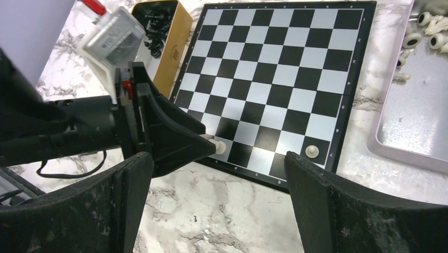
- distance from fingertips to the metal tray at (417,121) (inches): 10
